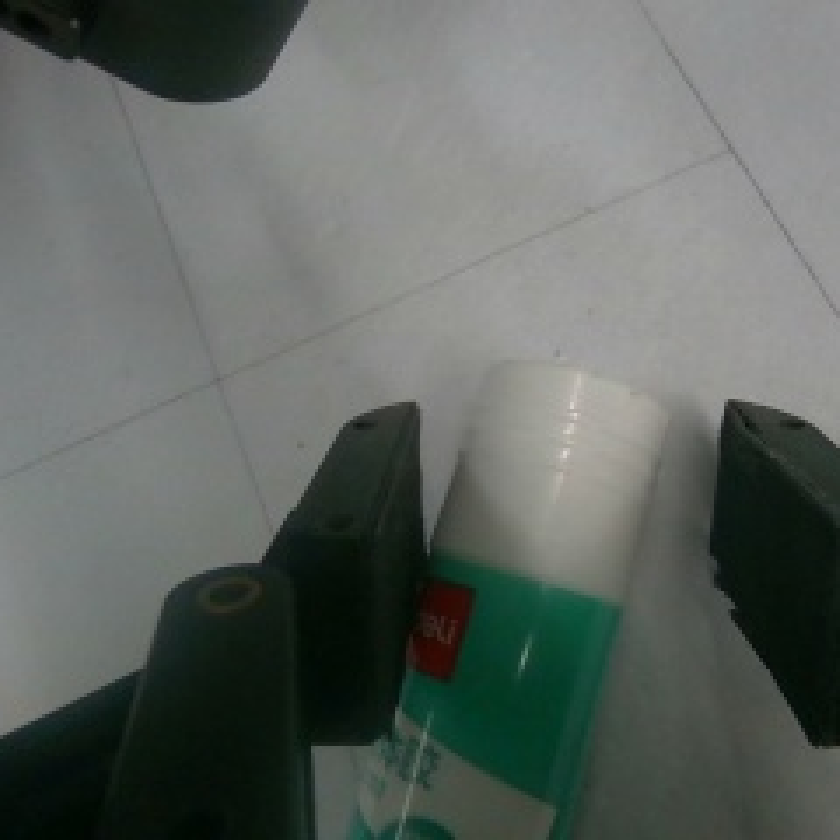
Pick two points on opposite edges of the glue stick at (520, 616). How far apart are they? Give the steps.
Physical span ~ 2.3 cm
Endpoints: (423, 593), (614, 640)
Span in pixels = sqrt((614 - 423)**2 + (640 - 593)**2) = 197 px
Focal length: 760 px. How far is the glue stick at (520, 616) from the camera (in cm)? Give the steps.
Distance from the camera = focal length * physical span / span in pixels = 760 * 2.3 / 197 = 8.9 cm
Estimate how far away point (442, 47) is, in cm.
13.4
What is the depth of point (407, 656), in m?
0.087
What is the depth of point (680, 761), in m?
0.102
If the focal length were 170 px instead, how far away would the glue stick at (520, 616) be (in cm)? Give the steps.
Distance from the camera = focal length * physical span / span in pixels = 170 * 2.3 / 197 = 2.0 cm
